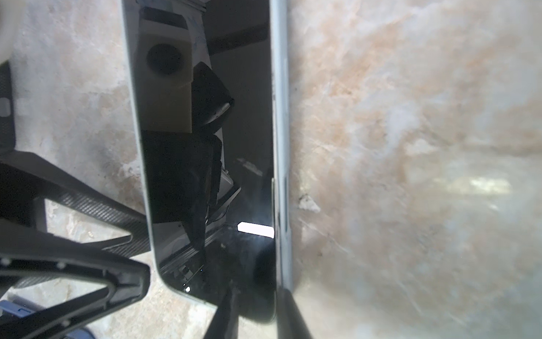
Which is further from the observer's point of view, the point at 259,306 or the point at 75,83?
the point at 75,83

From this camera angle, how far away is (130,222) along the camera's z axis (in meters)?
0.13

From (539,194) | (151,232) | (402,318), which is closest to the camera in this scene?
(539,194)

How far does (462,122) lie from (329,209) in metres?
0.05

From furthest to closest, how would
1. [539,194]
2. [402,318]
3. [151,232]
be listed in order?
[151,232]
[402,318]
[539,194]

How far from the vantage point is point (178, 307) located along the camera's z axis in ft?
0.47

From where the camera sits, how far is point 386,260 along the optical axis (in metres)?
0.10

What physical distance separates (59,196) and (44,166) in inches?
0.70

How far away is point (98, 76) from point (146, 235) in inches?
3.37

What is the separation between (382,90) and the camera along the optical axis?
8.3 cm

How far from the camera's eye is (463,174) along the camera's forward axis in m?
0.08

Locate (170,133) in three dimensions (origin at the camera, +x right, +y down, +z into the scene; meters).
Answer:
(-0.046, -0.015, 0.110)

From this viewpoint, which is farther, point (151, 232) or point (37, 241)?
point (151, 232)

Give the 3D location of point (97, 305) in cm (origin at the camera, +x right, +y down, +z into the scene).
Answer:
(-7.1, 5.2, 9.8)

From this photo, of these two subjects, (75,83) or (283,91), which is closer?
(283,91)

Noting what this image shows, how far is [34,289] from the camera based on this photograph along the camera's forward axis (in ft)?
0.70

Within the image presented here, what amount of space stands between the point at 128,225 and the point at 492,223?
15.1 cm

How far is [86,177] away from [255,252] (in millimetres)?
123

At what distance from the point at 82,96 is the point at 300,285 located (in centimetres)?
15.3

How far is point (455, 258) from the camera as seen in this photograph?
86 mm

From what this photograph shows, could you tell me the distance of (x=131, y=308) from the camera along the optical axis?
0.532ft

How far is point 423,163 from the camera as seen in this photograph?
0.08m

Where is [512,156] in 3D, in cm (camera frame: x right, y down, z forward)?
(7.0, -0.4, 7.5)
